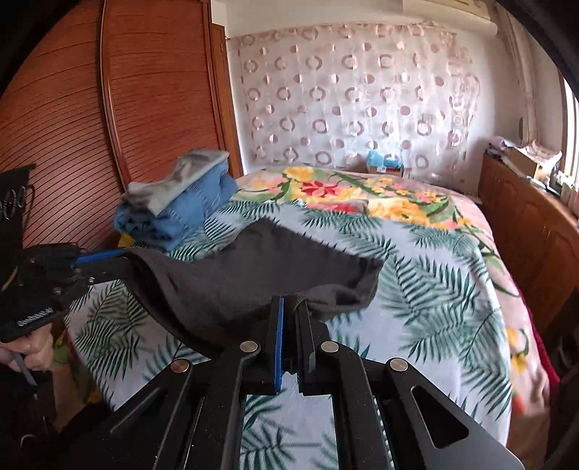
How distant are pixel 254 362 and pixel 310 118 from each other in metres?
2.172

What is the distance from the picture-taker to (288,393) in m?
0.172

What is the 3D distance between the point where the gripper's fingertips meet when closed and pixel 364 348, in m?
0.112

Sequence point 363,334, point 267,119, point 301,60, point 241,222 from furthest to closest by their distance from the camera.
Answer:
point 267,119 > point 301,60 > point 241,222 > point 363,334

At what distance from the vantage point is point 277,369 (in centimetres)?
7.2

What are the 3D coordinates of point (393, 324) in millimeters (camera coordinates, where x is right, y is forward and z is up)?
(112, 208, -75)

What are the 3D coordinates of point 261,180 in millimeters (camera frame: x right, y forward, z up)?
(-133, 1251, 410)

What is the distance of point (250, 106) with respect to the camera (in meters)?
1.942

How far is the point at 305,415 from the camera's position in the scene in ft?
0.507

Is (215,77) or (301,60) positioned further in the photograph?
(301,60)

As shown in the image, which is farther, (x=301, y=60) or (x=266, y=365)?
(x=301, y=60)

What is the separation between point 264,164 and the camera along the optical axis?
2.271 metres

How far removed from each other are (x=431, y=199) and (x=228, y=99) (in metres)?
2.009

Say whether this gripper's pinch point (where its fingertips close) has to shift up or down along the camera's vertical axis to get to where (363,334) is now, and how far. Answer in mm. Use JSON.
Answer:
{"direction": "down", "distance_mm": 45}

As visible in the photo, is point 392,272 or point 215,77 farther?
point 215,77

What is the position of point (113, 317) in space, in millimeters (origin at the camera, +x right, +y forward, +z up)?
(-242, 247, -93)

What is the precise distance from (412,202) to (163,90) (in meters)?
1.337

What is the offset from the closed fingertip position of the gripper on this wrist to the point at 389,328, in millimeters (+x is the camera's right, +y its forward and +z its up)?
(106, 76, -41)

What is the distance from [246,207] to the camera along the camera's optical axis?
18.10 inches

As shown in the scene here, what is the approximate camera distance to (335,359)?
0.233 feet

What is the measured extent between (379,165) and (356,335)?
1880 millimetres

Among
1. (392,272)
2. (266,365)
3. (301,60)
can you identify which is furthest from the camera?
(301,60)

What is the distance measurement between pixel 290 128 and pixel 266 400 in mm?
2213

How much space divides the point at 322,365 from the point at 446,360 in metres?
0.178

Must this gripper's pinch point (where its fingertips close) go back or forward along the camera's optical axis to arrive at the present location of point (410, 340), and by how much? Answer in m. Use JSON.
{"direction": "forward", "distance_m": 0.059}

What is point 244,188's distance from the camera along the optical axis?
3.771 ft

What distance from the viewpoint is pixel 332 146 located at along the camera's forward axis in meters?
1.911
